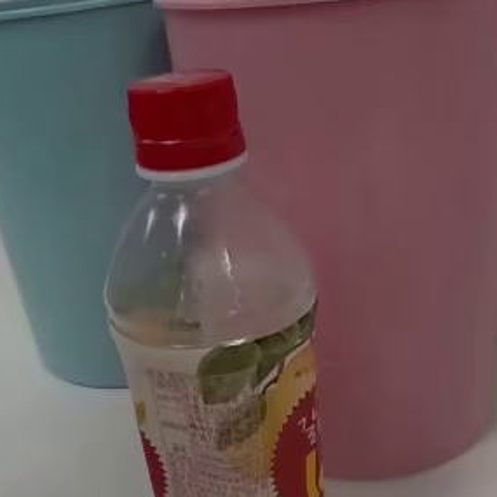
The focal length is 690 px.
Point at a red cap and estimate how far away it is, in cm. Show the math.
Pixel: (187, 124)
Edges: (132, 129), (237, 114)
Apparent size = sqrt((237 - 132)^2 + (129 - 114)^2) = 106 px
Actual size: about 2.9 cm
Depth = focal length * actual size / apparent size = 690 * 2.9 / 106 = 18.9 cm
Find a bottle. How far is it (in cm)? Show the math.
Pixel: (227, 384)
Edges: (128, 379), (315, 345)
Apparent size = sqrt((315 - 128)^2 + (379 - 345)^2) = 190 px
Actual size: about 6.0 cm
Depth = focal length * actual size / apparent size = 690 * 6.0 / 190 = 21.8 cm
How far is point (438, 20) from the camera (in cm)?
23.1
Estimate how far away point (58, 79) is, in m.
0.33
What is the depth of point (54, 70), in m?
0.33
